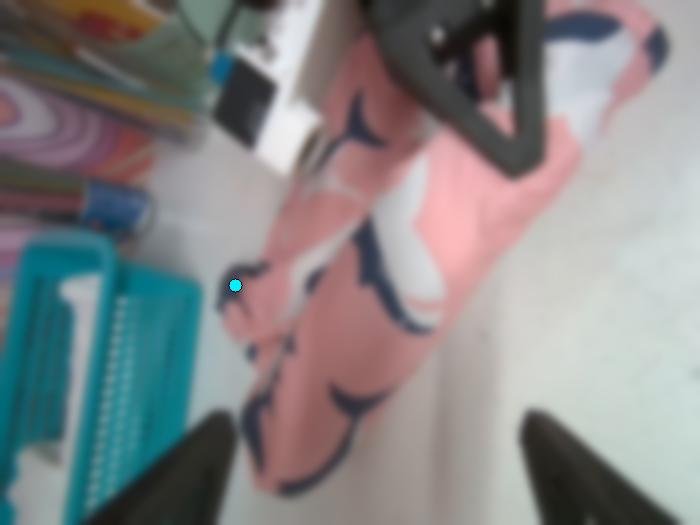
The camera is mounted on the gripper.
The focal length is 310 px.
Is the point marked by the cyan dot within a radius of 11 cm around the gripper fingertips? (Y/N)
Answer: N.
